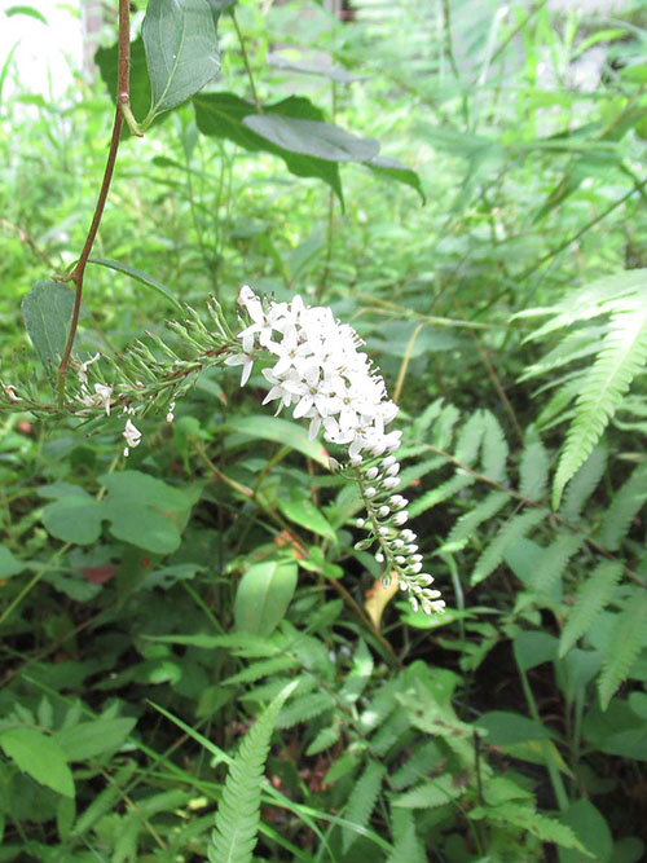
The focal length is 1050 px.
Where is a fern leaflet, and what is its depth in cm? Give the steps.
Location: (590, 602)
Edge pixels: (559, 655), (615, 560)
Apparent size = √((615 − 559)² + (655 − 560)²) = 110 px
Real size ≈ 3.5 cm
Distance from the camera = focal length × real size ÷ apparent size = 1050 × 3.5 ÷ 110 = 33.4 cm
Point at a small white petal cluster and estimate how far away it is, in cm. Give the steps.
Location: (342, 417)
Edge pixels: (246, 285), (443, 608)
Apparent size = √((443 − 246)² + (608 − 285)²) = 378 px
Real size ≈ 9.7 cm
Distance from the camera = focal length × real size ÷ apparent size = 1050 × 9.7 ÷ 378 = 26.9 cm
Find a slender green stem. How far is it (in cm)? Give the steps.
Location: (545, 747)
Edge pixels: (520, 668), (564, 810)
Apparent size = √((564 − 520)² + (810 − 668)²) = 149 px
Real size ≈ 4.8 cm
Distance from the camera = focal length × real size ÷ apparent size = 1050 × 4.8 ÷ 149 = 33.8 cm
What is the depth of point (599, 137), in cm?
48.5
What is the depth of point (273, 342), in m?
0.268
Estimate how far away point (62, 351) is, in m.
0.283
